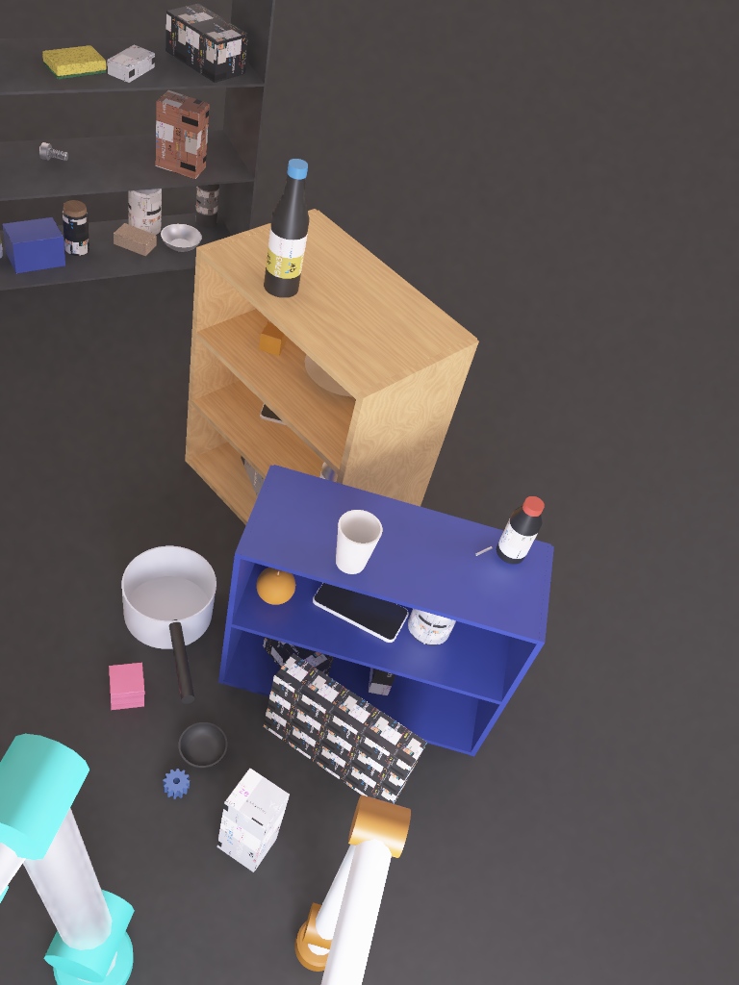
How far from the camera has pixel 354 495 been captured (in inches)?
59.15

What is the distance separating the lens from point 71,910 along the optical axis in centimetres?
107.5

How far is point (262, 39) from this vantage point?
210.0cm

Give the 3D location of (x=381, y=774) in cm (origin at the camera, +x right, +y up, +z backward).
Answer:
(2.0, -46.3, -150.3)

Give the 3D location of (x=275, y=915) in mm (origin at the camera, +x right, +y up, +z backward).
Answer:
(-147, -661, -1432)

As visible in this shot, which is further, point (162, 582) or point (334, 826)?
point (162, 582)

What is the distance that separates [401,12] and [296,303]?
2864 mm

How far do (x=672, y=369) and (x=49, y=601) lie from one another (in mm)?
1757

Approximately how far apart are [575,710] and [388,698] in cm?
37.4

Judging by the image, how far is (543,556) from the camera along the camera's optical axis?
1.493 metres

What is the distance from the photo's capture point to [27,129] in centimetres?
274.2

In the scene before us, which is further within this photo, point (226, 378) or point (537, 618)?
point (226, 378)

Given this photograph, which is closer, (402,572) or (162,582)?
(402,572)

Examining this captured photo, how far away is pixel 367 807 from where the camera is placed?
1.025 metres

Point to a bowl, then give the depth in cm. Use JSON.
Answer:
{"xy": [202, 745], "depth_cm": 158.7}

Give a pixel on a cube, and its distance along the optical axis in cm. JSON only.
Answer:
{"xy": [272, 340], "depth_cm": 169.8}

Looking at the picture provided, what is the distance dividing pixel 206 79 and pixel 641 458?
137.5 cm

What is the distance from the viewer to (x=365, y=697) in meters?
1.699

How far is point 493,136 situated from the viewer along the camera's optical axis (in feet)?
10.724
